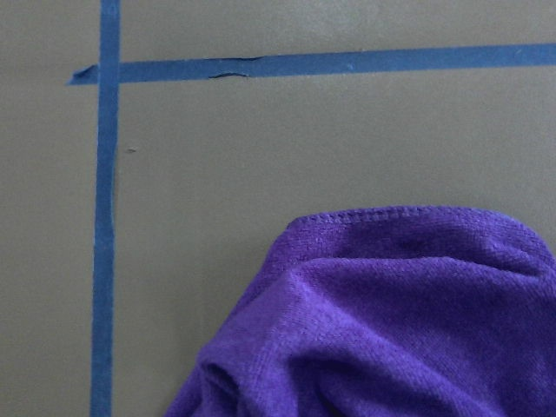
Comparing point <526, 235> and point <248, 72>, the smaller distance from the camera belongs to point <526, 235>.
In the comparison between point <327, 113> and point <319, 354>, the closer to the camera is point <319, 354>.
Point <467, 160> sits 18 cm from the camera.
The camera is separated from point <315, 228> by 17 cm.
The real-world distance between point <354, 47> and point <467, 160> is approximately 7 cm.
